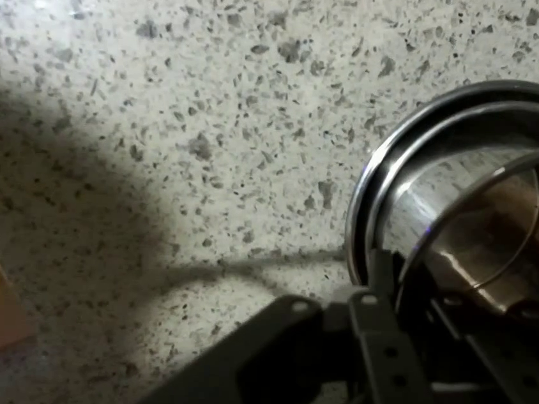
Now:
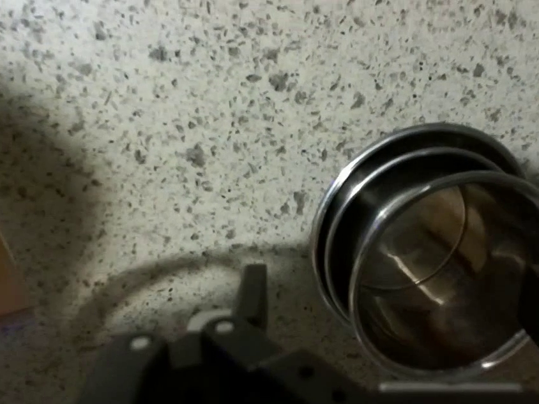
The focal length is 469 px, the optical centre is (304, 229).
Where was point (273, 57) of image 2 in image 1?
[280, 22]
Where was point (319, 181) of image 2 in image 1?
[348, 167]
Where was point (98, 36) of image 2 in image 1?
[76, 14]
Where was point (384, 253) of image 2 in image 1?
[436, 250]
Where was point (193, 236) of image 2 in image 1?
[205, 242]
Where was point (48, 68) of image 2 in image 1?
[24, 57]
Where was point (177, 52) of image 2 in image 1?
[168, 26]
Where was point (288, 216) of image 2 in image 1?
[314, 211]
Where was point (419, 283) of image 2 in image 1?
[479, 287]
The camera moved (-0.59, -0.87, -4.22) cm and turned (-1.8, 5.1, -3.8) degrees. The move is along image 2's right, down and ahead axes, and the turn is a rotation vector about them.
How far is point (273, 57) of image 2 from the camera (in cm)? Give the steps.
In image 1: (280, 22)
Lens distortion: small
Corrected for the turn = (280, 22) rotated by (1.8, -5.1, 3.8) degrees = (252, 0)
Parallax in y = 0 − 57 = -57 px
Pixels from centre = 0 − 229 = -229 px
Depth = (focal length × move down − pixels from centre × move ahead) ÷ parallax = (469 × (-0.87) − (-229) × (-4.22)) ÷ (-57) = (-408.03 − 966.38) ÷ (-57) = -1374.41 ÷ (-57) = 24.1 cm
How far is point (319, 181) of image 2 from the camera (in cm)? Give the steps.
In image 1: (348, 167)
Lens distortion: small
Corrected for the turn = (348, 167) rotated by (1.8, -5.1, 3.8) degrees = (311, 154)
Parallax in y = 154 − 181 = -27 px
Pixels from centre = 154 − 229 = -75 px
Depth = (focal length × move down − pixels from centre × move ahead) ÷ parallax = (469 × (-0.87) − (-75) × (-4.22)) ÷ (-27) = (-408.03 − 316.5) ÷ (-27) = -724.53 ÷ (-27) = 26.8 cm
